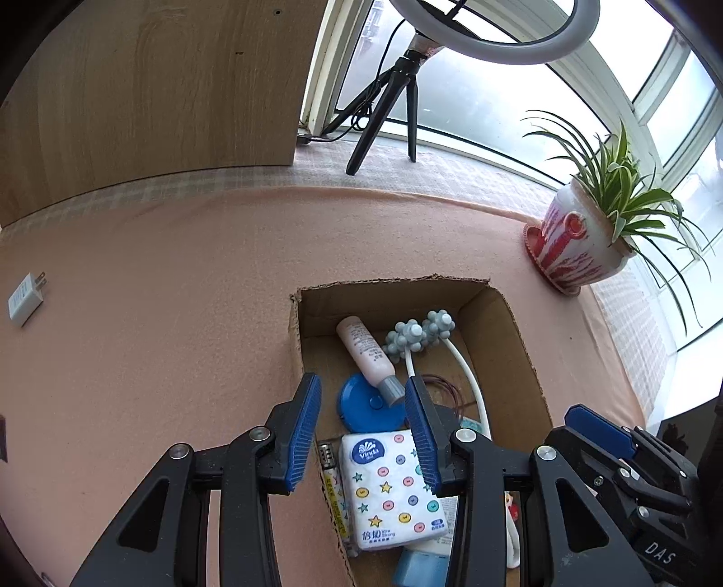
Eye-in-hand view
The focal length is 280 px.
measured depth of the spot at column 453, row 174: 43 centimeters.
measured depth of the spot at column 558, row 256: 33 centimeters.
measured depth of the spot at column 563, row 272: 33 centimeters.
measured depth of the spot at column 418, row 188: 37 centimeters.
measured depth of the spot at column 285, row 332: 21 centimeters.
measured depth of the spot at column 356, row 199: 32 centimeters.
